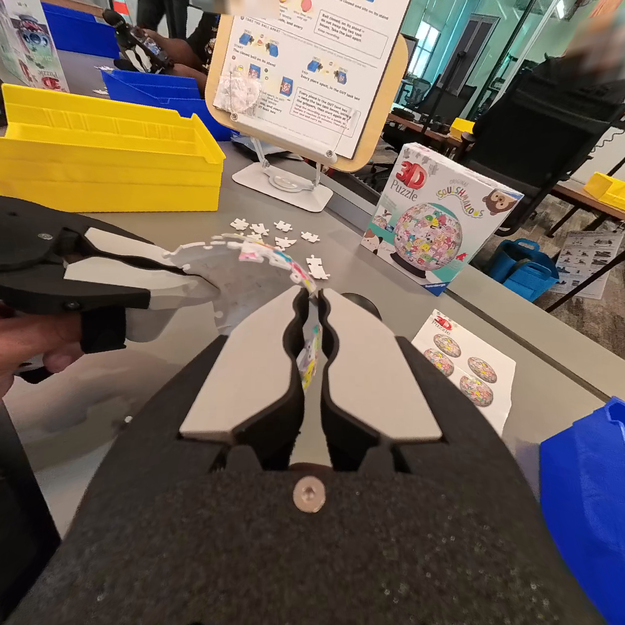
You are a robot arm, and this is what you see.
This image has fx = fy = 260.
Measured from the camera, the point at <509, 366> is 418 millimeters away.
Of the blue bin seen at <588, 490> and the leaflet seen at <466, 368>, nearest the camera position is the blue bin.
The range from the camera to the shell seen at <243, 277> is 190 millimeters.
